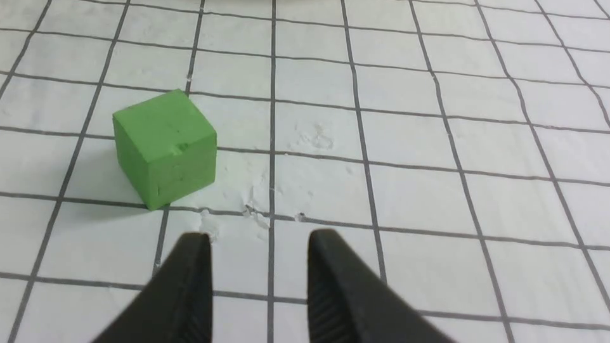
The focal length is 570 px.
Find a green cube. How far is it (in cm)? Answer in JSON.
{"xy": [165, 146], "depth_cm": 24.2}
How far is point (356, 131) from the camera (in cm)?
31.0
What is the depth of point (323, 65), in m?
0.350
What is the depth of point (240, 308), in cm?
23.1
